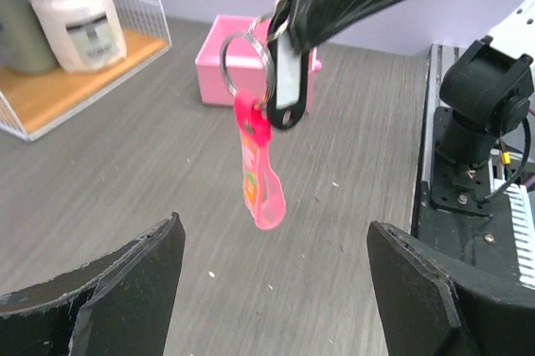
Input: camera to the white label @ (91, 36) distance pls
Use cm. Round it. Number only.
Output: 56
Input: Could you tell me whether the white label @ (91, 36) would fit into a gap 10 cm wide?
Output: Yes.
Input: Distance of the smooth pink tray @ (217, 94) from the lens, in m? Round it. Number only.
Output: 0.55
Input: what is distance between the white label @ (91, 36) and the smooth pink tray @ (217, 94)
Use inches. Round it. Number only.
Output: 8
